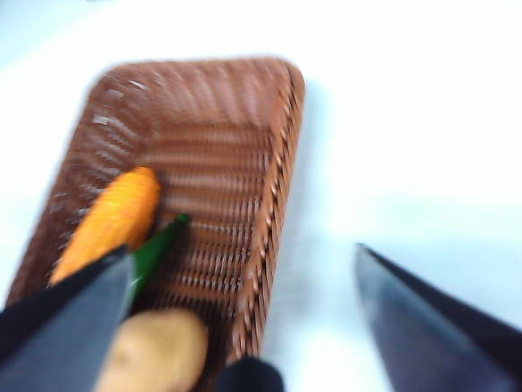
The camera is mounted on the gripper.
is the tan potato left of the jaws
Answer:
yep
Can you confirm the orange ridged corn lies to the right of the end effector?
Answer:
nope
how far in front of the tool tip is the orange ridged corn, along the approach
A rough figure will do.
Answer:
about 164 mm
